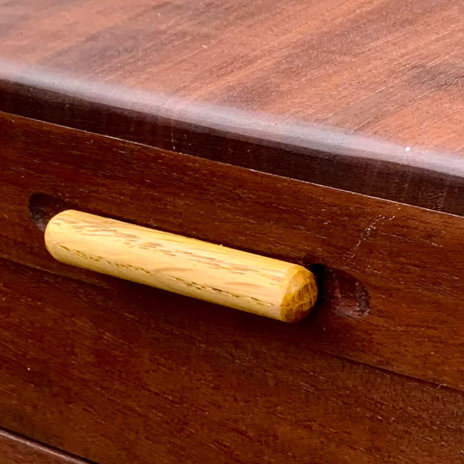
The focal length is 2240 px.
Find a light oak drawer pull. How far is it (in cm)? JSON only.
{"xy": [181, 263], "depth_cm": 52.2}
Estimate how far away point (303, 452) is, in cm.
54.4
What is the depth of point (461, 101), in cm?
50.6
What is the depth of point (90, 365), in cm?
57.6
